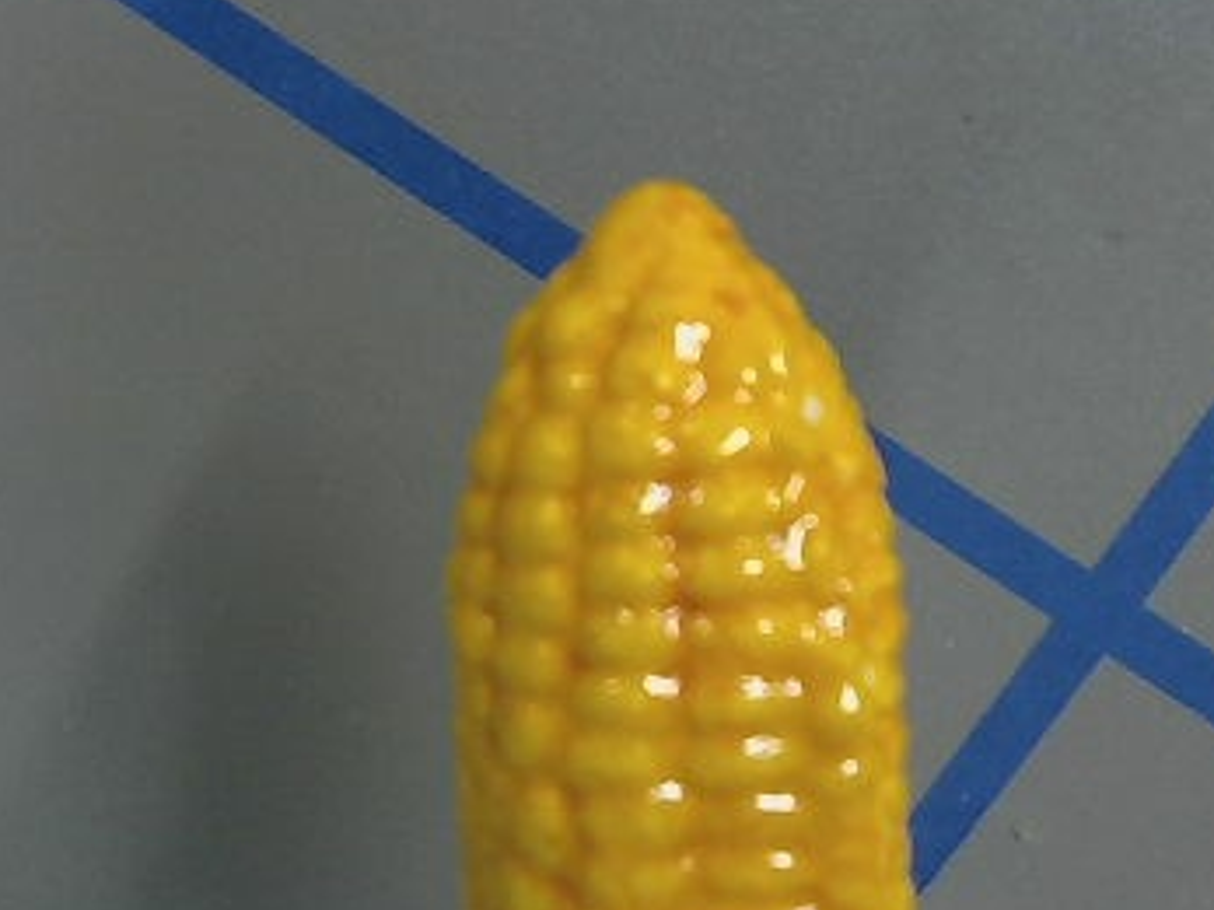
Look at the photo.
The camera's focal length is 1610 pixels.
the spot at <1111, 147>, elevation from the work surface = 0.00 m
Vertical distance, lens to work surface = 0.26 m
